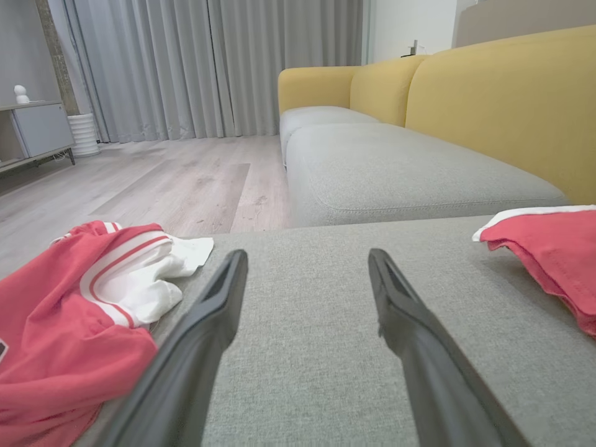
Prompt: Do you think the spot at pixel 10,120 or the spot at pixel 218,144 is closer to the camera?
Response: the spot at pixel 10,120

Prompt: Distance, the spot at pixel 111,335 to the spot at pixel 10,120? (Unit: metres)
Response: 2.60 meters

Prompt: which is nearer, the spot at pixel 111,335 or the spot at pixel 285,185
Response: the spot at pixel 111,335

Prompt: Could you tell me how far apart the spot at pixel 554,305 and the spot at pixel 223,223 really are? (Unit: metres)
Response: 1.26 meters

